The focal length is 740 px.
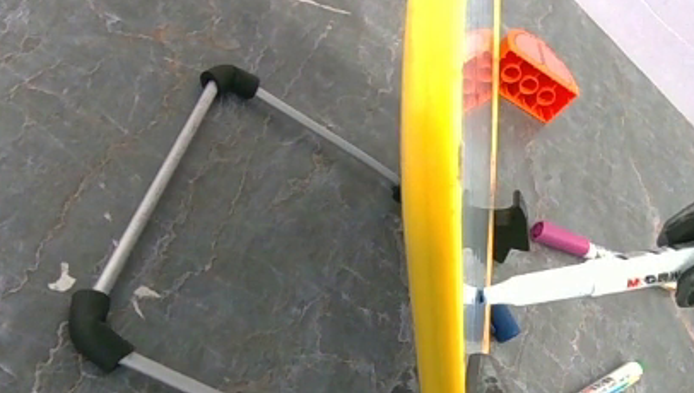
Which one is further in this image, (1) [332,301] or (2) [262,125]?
(2) [262,125]

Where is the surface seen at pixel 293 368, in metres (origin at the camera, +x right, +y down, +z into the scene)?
(-0.019, 0.061, 0.264)

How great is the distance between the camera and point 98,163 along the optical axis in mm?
275

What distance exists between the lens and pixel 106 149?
0.919ft

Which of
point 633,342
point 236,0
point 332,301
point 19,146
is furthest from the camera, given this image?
point 633,342

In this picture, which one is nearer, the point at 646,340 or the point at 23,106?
the point at 23,106

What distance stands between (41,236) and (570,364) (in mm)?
246

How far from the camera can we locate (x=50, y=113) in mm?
276

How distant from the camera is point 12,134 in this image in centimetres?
26.3

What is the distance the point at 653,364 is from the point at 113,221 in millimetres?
306

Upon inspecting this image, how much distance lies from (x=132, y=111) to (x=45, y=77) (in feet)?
0.100

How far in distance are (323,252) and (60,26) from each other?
0.129 m

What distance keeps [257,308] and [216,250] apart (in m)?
0.026

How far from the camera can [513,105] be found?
0.493m

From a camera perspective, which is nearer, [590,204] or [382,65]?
[382,65]

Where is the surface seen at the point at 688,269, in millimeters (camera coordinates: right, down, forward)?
(90, 19, 185)

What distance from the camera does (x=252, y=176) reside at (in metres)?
0.312

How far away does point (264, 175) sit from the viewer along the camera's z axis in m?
0.317

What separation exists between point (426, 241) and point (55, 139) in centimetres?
21.7

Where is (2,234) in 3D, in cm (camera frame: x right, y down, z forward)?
(-10.1, 1.2, 23.8)

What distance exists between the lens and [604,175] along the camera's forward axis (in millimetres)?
518

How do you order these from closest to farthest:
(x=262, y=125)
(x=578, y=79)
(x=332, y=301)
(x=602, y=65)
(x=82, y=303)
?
(x=82, y=303)
(x=332, y=301)
(x=262, y=125)
(x=578, y=79)
(x=602, y=65)

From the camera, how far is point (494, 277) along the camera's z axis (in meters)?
0.364
